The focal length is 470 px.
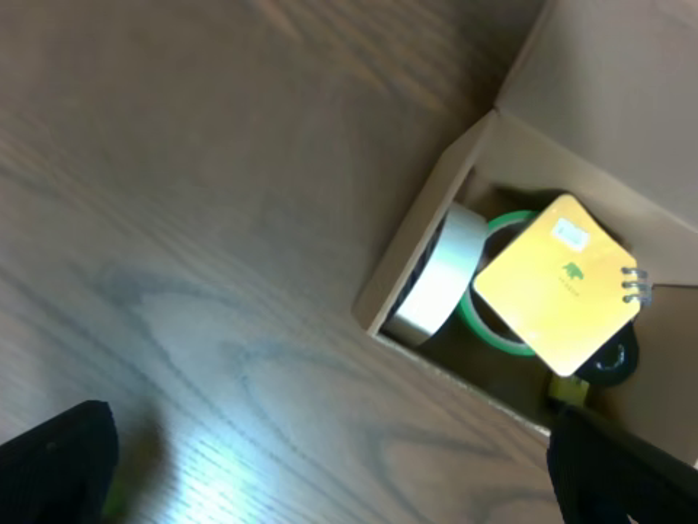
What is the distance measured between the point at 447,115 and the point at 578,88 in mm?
103

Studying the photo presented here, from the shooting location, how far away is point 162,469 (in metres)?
0.326

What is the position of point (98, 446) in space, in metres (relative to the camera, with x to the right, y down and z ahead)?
(-0.048, 0.035, 0.087)

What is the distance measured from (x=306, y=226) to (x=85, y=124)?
168 millimetres

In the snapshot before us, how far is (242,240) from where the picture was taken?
0.329m

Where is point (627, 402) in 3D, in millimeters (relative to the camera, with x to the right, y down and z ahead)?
(193, 97, 333)

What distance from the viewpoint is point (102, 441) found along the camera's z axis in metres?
0.089

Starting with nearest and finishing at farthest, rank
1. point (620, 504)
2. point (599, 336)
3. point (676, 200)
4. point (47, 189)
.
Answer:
point (620, 504), point (676, 200), point (599, 336), point (47, 189)

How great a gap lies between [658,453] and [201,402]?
11.97 inches

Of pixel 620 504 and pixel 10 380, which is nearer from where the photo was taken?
pixel 620 504

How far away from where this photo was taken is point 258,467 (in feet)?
1.089

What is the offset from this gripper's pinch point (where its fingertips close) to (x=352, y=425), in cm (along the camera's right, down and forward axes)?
(0.7, 8.3, 24.3)

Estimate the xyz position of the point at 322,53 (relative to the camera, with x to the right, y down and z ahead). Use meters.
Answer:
(-0.019, -0.147, 0.332)

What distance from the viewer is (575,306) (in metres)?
0.280

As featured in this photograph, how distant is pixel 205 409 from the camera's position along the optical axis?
12.91 inches

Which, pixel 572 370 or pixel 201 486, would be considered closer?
pixel 572 370

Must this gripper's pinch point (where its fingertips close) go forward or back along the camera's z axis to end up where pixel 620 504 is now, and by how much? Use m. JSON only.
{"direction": "back", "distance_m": 0.019}

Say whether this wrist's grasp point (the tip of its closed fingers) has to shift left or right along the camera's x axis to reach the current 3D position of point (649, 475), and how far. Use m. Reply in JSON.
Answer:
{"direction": "right", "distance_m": 0.048}

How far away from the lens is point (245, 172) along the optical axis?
1.076 feet

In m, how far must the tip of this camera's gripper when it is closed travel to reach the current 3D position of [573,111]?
0.230

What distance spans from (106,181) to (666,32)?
0.351 metres

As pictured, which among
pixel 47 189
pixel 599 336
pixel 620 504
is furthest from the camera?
pixel 47 189

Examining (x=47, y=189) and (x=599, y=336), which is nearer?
(x=599, y=336)

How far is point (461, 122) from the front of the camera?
343 millimetres

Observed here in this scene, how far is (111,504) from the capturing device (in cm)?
32.3

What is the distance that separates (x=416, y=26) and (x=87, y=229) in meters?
0.272

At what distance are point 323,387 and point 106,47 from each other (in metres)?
0.281
